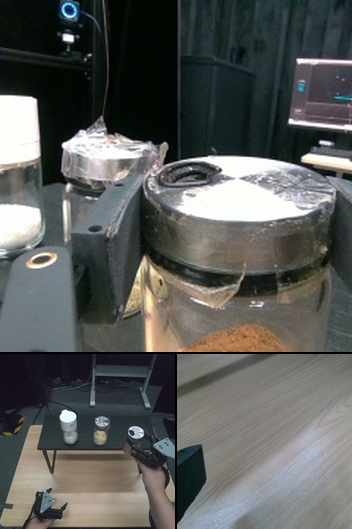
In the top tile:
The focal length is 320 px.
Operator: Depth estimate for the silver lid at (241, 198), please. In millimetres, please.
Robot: about 76 millimetres
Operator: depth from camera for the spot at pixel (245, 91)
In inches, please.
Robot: about 75.3 inches
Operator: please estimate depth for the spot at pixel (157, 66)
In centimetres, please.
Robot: about 141.6 centimetres
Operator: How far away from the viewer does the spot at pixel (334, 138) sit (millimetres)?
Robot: about 1693 millimetres
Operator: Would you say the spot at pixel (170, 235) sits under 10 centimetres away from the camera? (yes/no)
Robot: yes
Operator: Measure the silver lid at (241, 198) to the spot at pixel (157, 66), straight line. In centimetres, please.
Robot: about 142.9 centimetres
